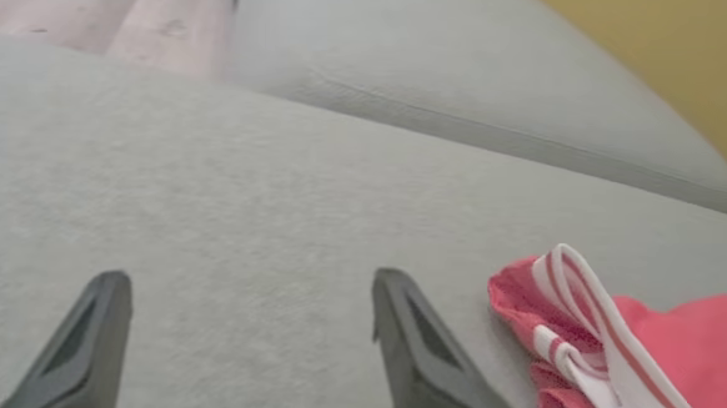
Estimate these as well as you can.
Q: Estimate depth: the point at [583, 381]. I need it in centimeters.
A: 23.1 centimeters
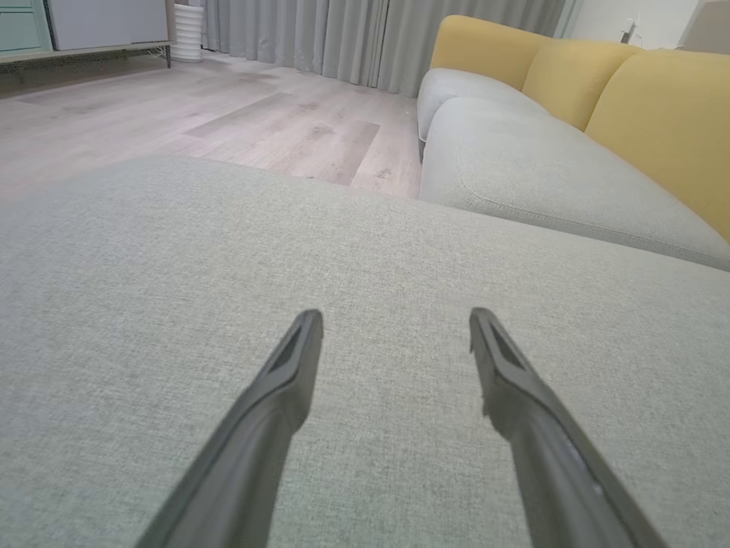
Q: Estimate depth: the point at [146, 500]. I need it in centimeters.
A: 14.6 centimeters
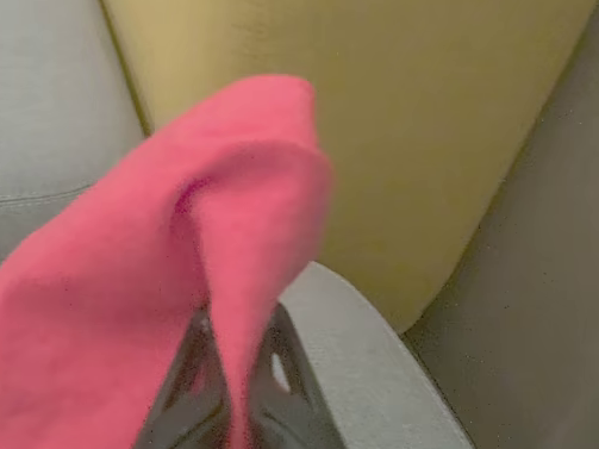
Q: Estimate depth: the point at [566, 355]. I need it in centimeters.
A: 59.5 centimeters
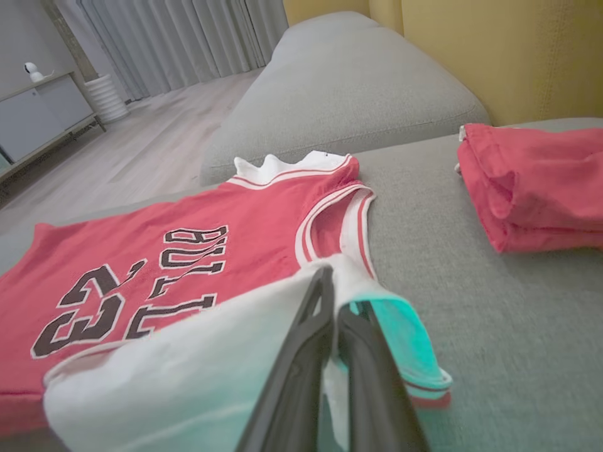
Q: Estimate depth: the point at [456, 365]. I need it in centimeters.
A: 14.8 centimeters
